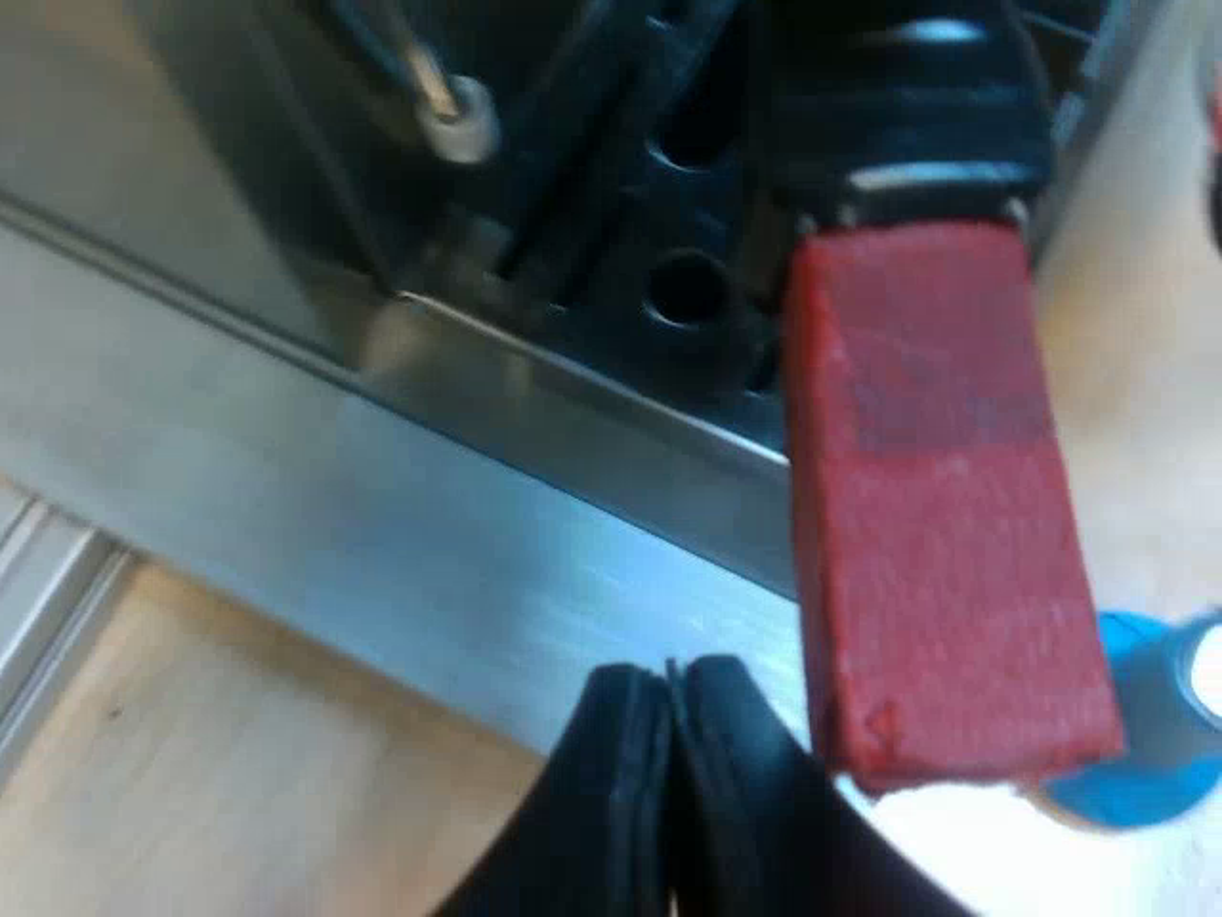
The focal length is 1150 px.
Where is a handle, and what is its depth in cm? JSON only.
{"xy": [936, 497], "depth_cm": 8.6}
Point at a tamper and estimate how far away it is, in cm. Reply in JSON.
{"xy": [1140, 768], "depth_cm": 25.1}
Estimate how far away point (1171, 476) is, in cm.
29.2
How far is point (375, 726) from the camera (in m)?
0.278
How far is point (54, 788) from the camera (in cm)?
27.6
